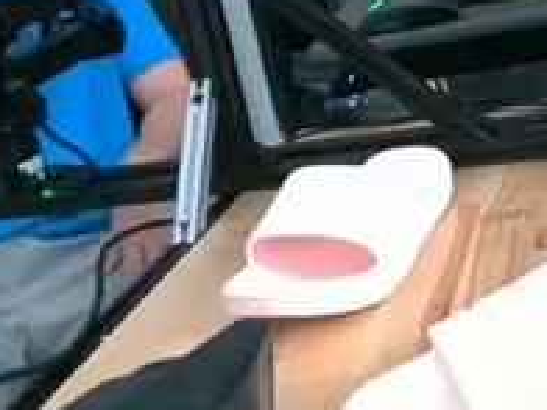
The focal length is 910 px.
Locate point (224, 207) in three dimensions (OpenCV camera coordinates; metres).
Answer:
(-0.040, 0.002, 0.808)

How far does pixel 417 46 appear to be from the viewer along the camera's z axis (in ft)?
3.431

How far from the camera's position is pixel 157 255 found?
2.448ft

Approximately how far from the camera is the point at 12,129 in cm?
89.8

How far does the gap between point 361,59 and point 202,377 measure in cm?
70.7

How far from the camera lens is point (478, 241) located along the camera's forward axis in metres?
0.580

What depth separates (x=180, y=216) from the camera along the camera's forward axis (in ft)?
2.493

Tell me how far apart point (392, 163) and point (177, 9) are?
257 mm

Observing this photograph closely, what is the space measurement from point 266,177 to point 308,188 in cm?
24.0

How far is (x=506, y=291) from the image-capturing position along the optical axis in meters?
0.395

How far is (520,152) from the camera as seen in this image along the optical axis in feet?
2.374

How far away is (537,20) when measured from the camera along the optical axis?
3.300ft

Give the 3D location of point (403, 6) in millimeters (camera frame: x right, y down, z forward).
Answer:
(162, -244, 1101)

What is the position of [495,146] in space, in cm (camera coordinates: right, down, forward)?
(18.5, -4.9, 73.2)

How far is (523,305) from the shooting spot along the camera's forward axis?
15.02 inches
